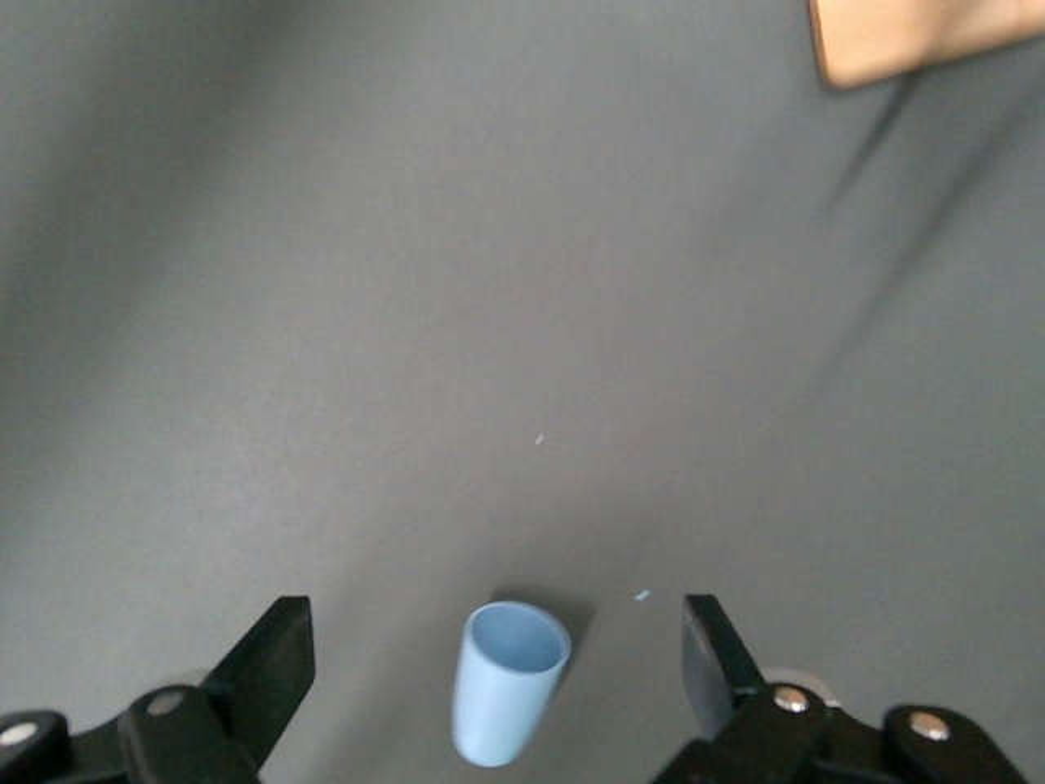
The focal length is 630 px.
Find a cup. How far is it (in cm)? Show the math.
Position in the image: (510, 680)
Endpoints: (456, 673), (551, 697)
Span in pixels = sqrt((551 - 456)**2 + (697 - 673)**2) = 98 px
Actual span ~ 7.2 cm
Distance from the camera = focal length * actual span / span in pixels = 630 * 7.2 / 98 = 46.3 cm
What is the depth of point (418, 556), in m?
0.500
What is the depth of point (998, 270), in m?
0.452
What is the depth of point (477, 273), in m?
0.452
